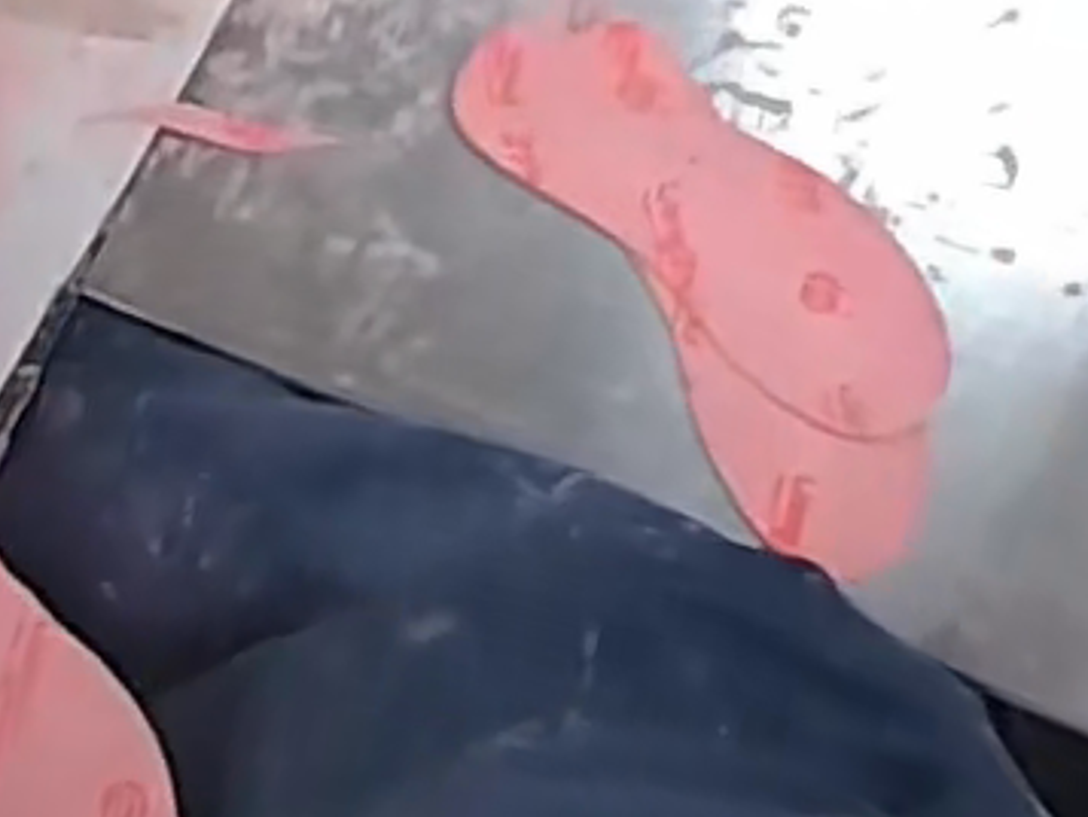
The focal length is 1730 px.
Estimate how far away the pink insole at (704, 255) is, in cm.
59.5
